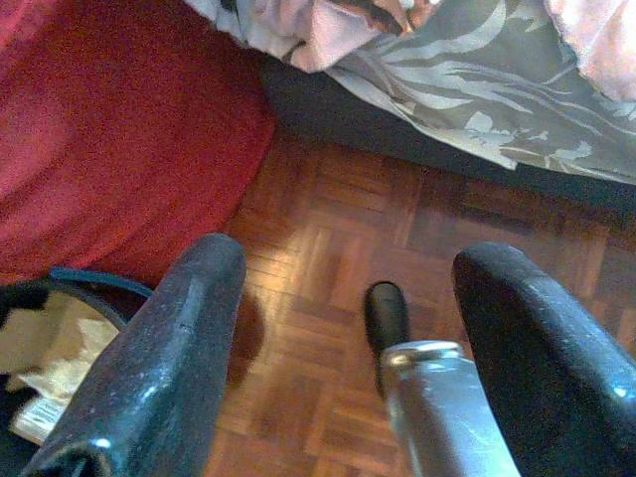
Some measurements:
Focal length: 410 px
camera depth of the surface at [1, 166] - 10.3 inches
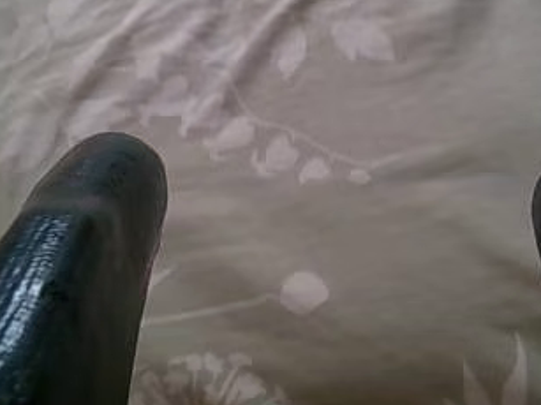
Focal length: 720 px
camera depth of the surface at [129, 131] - 15.3 inches
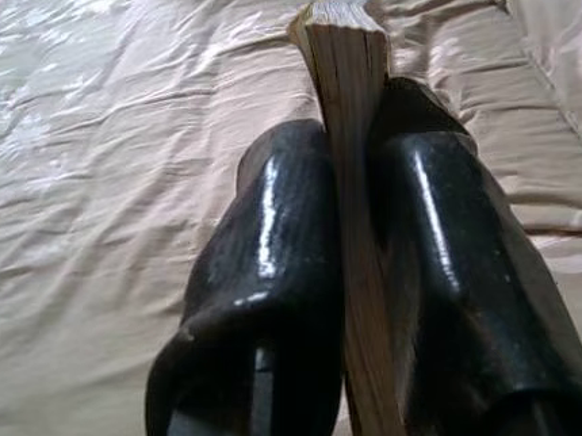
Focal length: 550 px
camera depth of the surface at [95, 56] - 32.7 inches
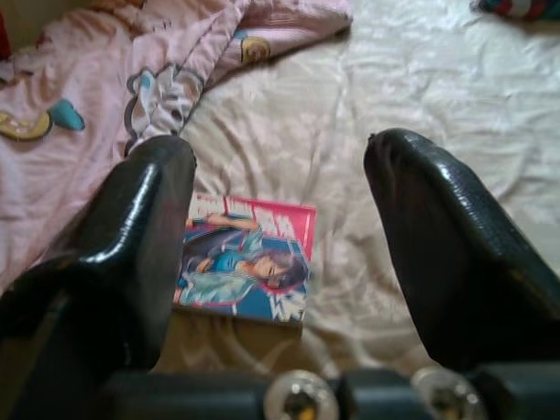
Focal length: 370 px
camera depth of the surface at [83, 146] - 18.3 inches
